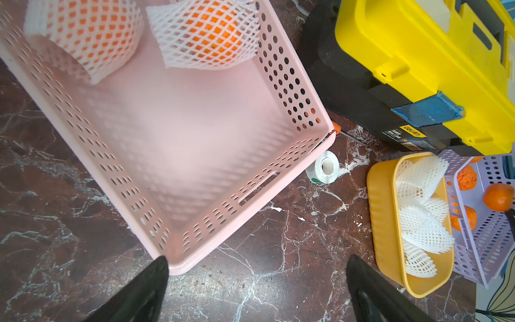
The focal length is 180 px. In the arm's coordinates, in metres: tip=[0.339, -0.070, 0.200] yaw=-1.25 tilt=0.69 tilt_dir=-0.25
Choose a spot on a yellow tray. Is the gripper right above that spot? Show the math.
Yellow tray: at (419, 286)
Going straight down, the gripper lands at: (207, 211)
Offset right in the picture ≈ 0.379 m
Offset up in the picture ≈ -0.147 m
Picture right, in the arm's axes = (cos(yaw), sin(yaw)) = (cos(-1.25), sin(-1.25)) = (0.315, -0.949)
Picture up, in the arm's axes = (-sin(yaw), cos(yaw)) = (0.949, 0.315)
Move = offset right × picture right + offset up × picture up = 0.379 × (0.315, -0.949) + (-0.147) × (0.949, 0.315) = (-0.020, -0.406) m
New position = tip + move = (0.339, -0.070) + (-0.020, -0.406) = (0.319, -0.476) m
Length of the move = √((-0.020)² + (-0.406)²) = 0.406 m
Lined up (within 0.02 m)? 0.406 ≥ 0.02, so no
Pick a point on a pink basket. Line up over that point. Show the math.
Pink basket: at (179, 139)
Going straight down, the gripper lands at: (207, 211)
Offset right in the picture ≈ -0.038 m
Offset up in the picture ≈ 0.093 m
Picture right, in the arm's axes = (cos(yaw), sin(yaw)) = (cos(-1.25), sin(-1.25)) = (0.315, -0.949)
Picture up, in the arm's axes = (-sin(yaw), cos(yaw)) = (0.949, 0.315)
Move = offset right × picture right + offset up × picture up = -0.038 × (0.315, -0.949) + 0.093 × (0.949, 0.315) = (0.076, 0.065) m
New position = tip + move = (0.339, -0.070) + (0.076, 0.065) = (0.415, -0.005) m
Length of the move = √(0.076² + 0.065²) = 0.100 m
Lined up already (within 0.02 m)? 0.100 ≥ 0.02, so no
